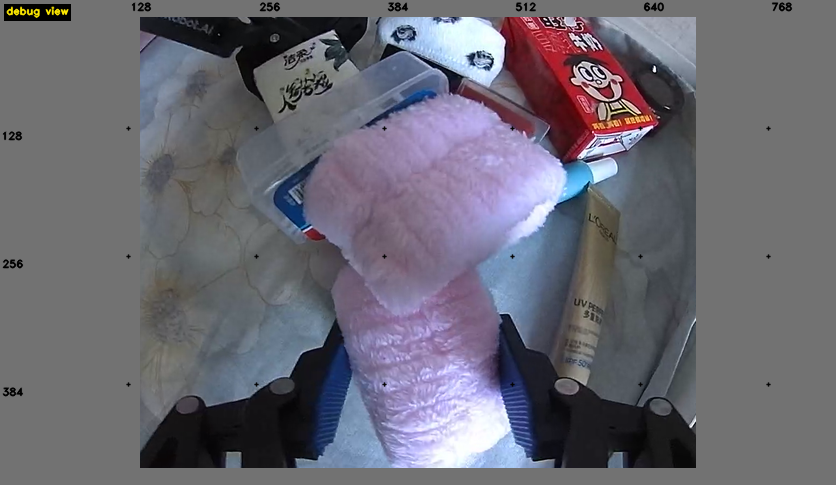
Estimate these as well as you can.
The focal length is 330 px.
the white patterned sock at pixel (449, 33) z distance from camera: 13.2 centimetres.
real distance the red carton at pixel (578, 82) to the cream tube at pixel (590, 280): 8.7 centimetres.
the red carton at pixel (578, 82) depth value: 12.2 centimetres.
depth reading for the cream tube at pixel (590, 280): 11.9 centimetres.
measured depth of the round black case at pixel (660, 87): 13.3 centimetres.
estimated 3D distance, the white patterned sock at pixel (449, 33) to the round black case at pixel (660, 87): 12.1 centimetres.
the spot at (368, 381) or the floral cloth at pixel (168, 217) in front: The spot at (368, 381).
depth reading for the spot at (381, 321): 9.3 centimetres.
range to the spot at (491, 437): 9.7 centimetres.
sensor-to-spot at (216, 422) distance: 6.2 centimetres.
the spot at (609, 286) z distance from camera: 12.5 centimetres.
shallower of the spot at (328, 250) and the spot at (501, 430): The spot at (501, 430).
